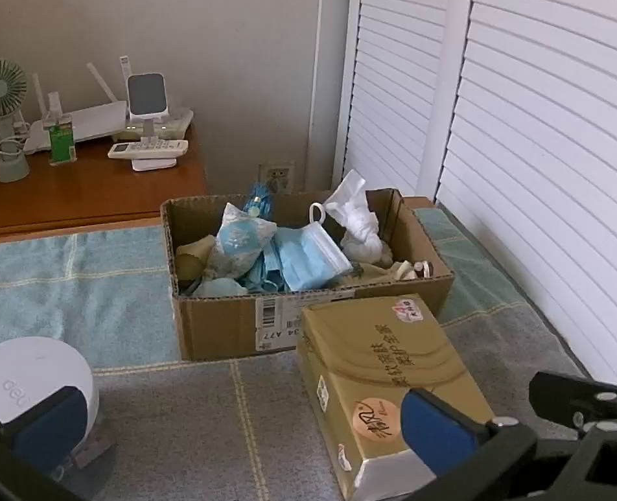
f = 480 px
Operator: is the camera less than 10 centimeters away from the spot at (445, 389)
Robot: No
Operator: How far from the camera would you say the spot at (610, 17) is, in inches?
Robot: The spot at (610, 17) sits about 12.9 inches away.
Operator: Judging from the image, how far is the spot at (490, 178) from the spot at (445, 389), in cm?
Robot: The distance is about 33.1 centimeters.
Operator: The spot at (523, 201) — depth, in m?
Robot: The depth is 0.491 meters.
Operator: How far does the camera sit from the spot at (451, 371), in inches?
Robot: About 11.9 inches.
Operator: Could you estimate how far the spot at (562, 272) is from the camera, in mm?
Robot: Roughly 439 millimeters from the viewpoint.
